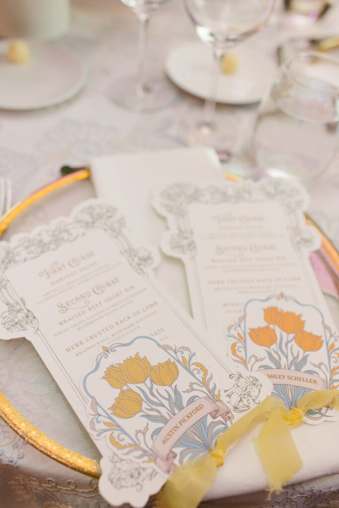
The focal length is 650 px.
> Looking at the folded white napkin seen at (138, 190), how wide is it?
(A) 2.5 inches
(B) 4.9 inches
B
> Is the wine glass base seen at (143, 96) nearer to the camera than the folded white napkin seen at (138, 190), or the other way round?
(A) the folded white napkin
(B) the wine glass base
A
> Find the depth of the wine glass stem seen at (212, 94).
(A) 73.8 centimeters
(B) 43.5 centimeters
A
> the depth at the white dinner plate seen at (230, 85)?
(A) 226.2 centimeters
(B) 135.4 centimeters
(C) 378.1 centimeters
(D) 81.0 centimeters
D
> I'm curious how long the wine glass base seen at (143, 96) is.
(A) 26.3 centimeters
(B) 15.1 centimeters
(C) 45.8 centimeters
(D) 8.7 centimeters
D
